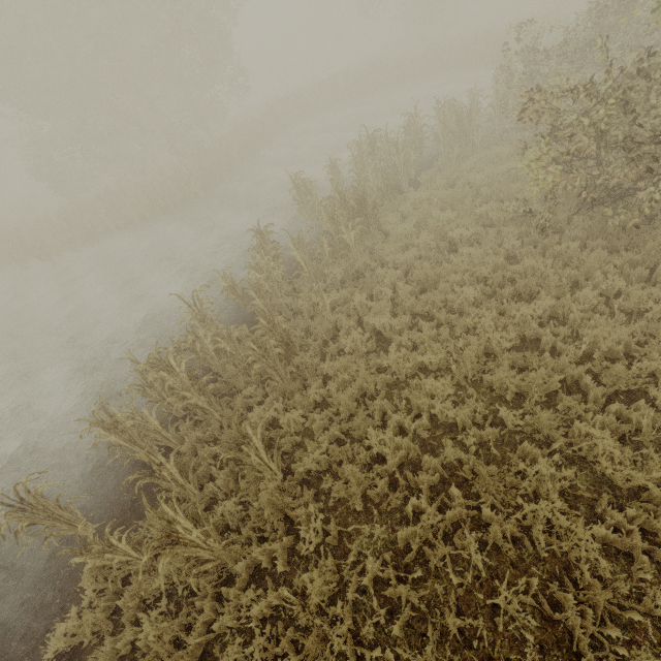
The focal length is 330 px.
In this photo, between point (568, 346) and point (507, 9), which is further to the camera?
point (507, 9)

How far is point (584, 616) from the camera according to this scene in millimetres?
3512

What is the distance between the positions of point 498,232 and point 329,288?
4630 millimetres

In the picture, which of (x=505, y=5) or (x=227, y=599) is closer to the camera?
(x=227, y=599)

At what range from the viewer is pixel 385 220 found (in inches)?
398

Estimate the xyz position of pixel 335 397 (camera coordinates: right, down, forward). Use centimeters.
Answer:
(9, 128, 633)

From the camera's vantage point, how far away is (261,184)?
59.9 ft

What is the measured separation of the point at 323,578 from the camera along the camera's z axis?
4.29 metres

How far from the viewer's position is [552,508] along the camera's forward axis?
4.11m

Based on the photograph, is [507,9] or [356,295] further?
[507,9]

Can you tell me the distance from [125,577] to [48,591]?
1.60 meters

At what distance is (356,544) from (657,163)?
325 inches

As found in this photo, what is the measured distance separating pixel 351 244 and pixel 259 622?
7.95 m

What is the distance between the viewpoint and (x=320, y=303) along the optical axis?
7348 millimetres

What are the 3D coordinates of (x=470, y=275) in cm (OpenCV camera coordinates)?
(331, -131, 781)

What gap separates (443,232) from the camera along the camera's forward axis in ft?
28.8

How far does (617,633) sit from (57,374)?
14.0 m

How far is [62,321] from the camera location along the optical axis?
13625 mm

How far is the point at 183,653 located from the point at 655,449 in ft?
21.6

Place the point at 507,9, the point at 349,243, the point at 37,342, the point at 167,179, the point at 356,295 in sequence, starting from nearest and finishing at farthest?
the point at 356,295
the point at 349,243
the point at 37,342
the point at 167,179
the point at 507,9

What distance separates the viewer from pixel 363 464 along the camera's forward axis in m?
5.49

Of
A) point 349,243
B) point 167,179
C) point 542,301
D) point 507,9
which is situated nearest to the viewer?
point 542,301

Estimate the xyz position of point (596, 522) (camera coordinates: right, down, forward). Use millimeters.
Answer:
(3291, 2371, 4090)
